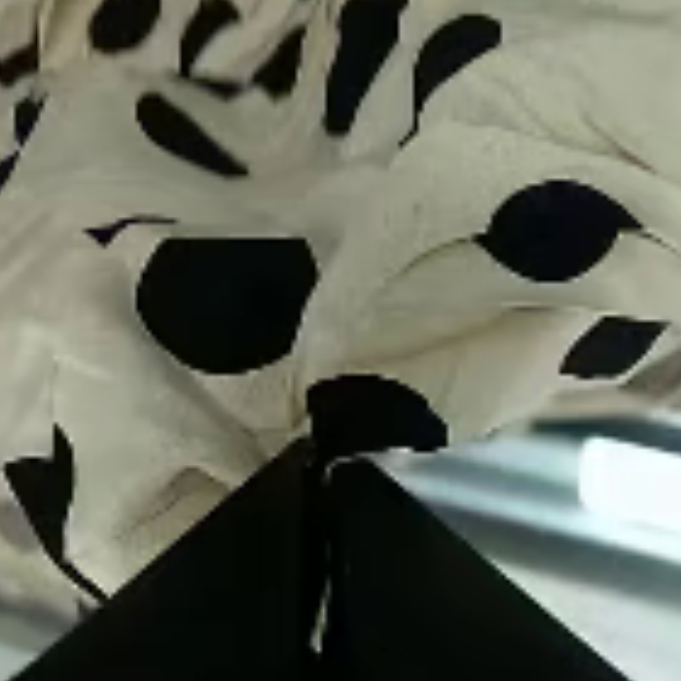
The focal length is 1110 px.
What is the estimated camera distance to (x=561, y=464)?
35.9 centimetres

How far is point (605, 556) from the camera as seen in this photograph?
1.181 feet

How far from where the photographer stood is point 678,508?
34.8 cm

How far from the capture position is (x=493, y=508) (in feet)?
1.221

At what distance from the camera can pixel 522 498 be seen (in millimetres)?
368

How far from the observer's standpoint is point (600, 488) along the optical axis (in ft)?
1.168

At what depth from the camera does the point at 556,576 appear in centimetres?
36.8
